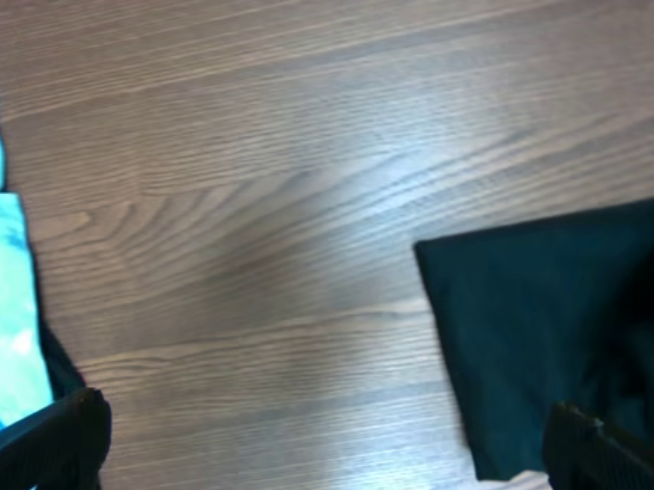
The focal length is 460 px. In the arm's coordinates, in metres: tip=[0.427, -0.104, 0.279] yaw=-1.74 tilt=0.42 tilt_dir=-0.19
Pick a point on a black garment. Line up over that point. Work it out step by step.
Black garment: pixel (604, 306)
Going straight down, the gripper lands at: (326, 281)
Offset right in the picture ~ 0.233 m
Offset up in the picture ~ -0.019 m
Picture right, in the arm's axes = (cos(yaw), sin(yaw)) = (cos(-1.74), sin(-1.74)) = (-0.168, -0.986)
Picture up, in the arm's axes = (-sin(yaw), cos(yaw)) = (0.986, -0.168)
Move = offset right * picture right + offset up * picture up = 0.233 * (-0.168, -0.986) + (-0.019) * (0.986, -0.168) = (-0.058, -0.227) m
New position = tip + move = (0.427, -0.104) + (-0.058, -0.227) = (0.369, -0.331) m
Distance to move = sqrt((-0.058)**2 + (-0.227)**2) = 0.234 m
Lined up to begin with (within 0.02 m)? 0.234 >= 0.02, so no
